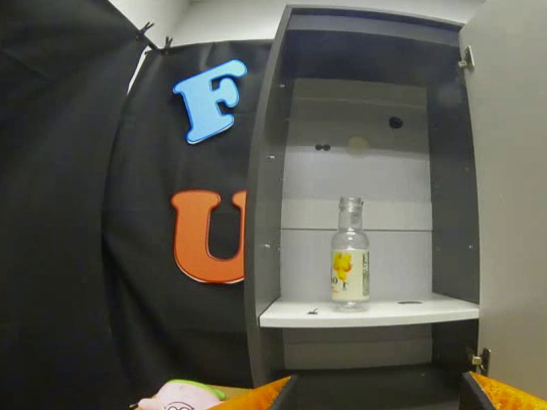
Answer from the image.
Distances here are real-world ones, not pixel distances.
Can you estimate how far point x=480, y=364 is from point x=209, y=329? 72.1 centimetres.
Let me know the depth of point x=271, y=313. 44.0 centimetres.
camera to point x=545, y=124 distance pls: 26.8 centimetres.
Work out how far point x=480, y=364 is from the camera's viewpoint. 35.1 centimetres.
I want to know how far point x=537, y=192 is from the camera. 28.4 centimetres.
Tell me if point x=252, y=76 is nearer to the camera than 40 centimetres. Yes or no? No.
